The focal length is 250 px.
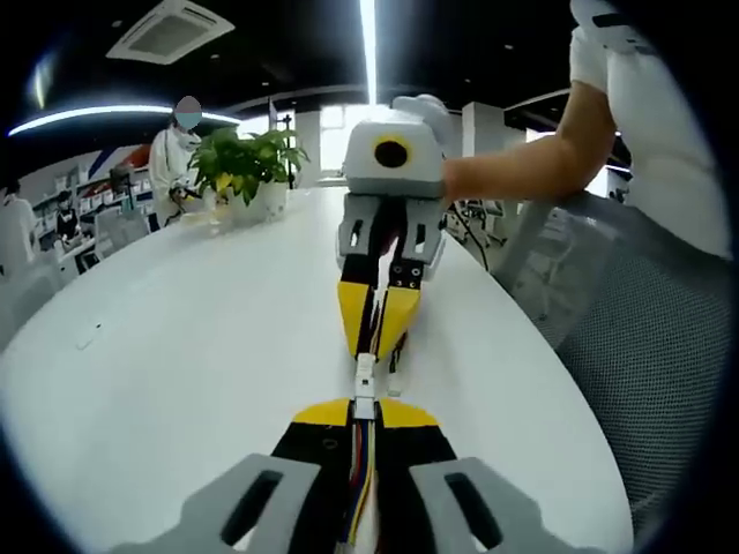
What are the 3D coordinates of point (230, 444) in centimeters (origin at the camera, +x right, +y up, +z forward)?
(-8.8, -10.2, 11.5)

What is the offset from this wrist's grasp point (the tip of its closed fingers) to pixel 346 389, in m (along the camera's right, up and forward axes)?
(-0.012, -0.024, 0.042)

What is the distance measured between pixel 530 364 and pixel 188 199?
1542 millimetres

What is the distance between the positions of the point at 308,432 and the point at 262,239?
1.686 ft

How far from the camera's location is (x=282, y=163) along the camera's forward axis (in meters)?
0.639

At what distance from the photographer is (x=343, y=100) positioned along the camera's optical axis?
13.579ft

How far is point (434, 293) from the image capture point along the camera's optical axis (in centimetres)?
29.3

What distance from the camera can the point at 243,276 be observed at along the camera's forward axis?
34.0cm

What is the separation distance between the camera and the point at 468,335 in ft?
0.723

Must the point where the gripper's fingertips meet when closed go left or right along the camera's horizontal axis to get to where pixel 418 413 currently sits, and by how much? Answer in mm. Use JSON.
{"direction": "right", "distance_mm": 24}

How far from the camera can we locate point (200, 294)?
0.289 meters

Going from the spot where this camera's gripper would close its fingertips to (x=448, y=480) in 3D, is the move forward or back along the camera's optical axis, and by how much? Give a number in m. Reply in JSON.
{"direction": "back", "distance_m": 0.077}

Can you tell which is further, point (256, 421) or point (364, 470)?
point (256, 421)

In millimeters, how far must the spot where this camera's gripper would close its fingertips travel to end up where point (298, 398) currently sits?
64

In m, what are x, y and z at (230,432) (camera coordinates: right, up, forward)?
(-0.092, -0.097, 0.123)

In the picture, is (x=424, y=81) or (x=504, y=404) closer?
(x=504, y=404)

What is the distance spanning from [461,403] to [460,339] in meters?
0.074

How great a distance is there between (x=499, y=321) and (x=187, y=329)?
0.347 meters

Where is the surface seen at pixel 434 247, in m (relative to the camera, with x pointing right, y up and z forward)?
(0.049, 0.029, 0.171)

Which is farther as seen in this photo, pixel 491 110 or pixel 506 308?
pixel 491 110

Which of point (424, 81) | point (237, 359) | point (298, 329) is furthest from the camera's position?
point (424, 81)

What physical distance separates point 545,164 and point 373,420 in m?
0.350

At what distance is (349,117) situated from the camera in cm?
435.8

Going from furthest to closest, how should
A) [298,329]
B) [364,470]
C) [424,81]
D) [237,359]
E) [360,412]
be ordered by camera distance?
[424,81] → [298,329] → [237,359] → [360,412] → [364,470]

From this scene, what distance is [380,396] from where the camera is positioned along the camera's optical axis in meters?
0.161

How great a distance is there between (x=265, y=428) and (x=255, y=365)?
6.5cm

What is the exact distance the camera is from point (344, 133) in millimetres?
4491
